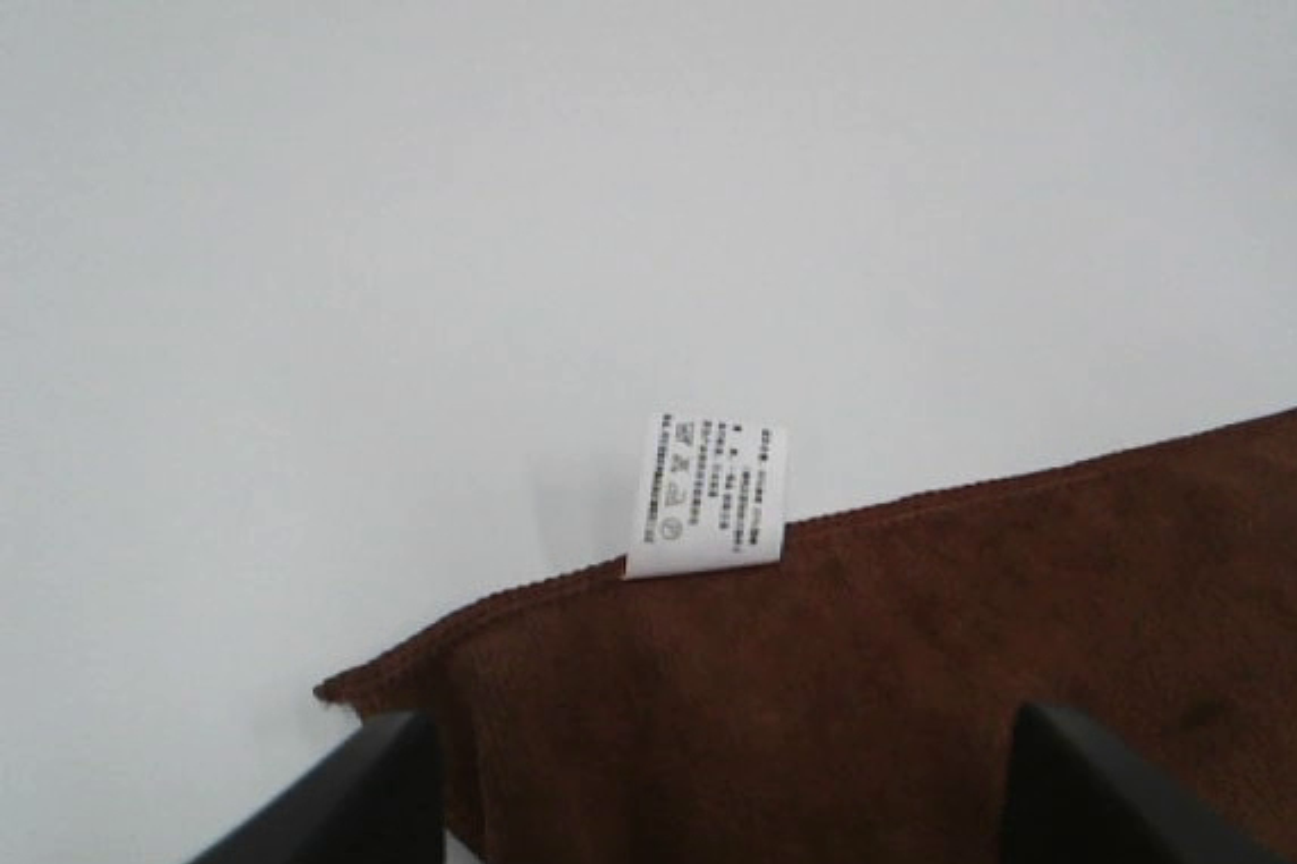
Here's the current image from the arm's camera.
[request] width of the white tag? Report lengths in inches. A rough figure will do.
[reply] 1 inch
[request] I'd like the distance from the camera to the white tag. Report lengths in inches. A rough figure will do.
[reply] 8 inches
